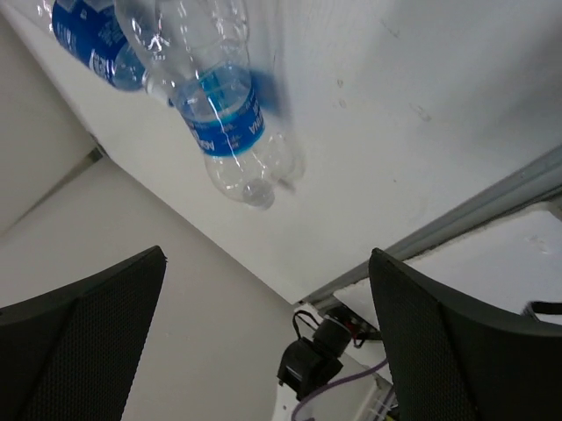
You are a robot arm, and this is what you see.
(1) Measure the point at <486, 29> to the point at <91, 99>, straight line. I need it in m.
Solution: Approximately 0.658 metres
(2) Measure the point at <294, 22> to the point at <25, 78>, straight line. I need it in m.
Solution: Approximately 0.742 metres
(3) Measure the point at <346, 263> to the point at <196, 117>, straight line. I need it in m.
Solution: Approximately 0.277 metres
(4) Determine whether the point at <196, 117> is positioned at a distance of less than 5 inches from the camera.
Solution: No
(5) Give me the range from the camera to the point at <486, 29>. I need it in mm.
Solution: Approximately 137 millimetres
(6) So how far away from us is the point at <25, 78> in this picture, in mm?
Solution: Approximately 689 millimetres
